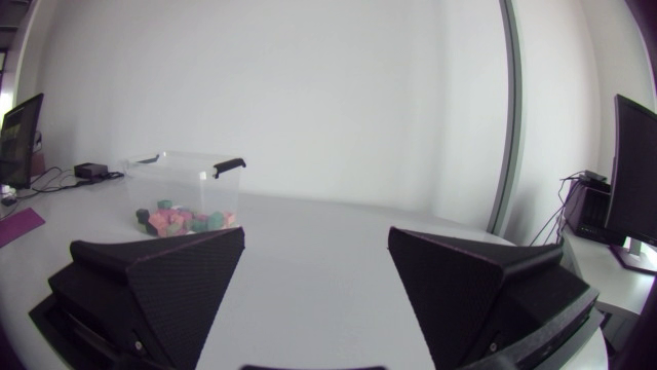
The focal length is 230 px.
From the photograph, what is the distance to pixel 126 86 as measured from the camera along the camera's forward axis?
780 millimetres

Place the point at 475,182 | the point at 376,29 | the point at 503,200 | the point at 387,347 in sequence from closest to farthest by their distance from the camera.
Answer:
the point at 387,347 → the point at 503,200 → the point at 376,29 → the point at 475,182

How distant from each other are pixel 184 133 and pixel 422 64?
0.939 meters

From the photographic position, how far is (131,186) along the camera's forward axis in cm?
39.8

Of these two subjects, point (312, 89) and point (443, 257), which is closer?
point (443, 257)

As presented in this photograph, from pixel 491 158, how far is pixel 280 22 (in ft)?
3.178

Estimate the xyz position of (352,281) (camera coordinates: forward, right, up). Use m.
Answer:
(0.386, 0.060, -0.194)

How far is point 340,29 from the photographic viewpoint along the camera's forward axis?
70.6cm

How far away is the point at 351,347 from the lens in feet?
0.774

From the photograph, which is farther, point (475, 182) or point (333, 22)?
point (475, 182)

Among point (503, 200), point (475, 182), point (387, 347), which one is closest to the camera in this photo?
point (387, 347)

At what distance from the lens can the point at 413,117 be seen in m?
0.755

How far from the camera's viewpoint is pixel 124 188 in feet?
2.305

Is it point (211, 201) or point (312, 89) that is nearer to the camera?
point (211, 201)

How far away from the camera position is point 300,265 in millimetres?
423

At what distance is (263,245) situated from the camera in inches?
19.07

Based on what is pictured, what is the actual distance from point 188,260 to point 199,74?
2.986ft

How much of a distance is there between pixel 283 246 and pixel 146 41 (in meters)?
1.088

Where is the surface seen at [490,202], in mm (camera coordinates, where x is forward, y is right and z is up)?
(797, 729, -127)

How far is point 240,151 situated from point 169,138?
34.0cm

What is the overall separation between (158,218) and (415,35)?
0.958 metres

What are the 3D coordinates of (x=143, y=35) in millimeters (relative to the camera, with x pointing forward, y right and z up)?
(725, -838, 656)

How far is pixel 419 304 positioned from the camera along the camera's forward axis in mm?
79
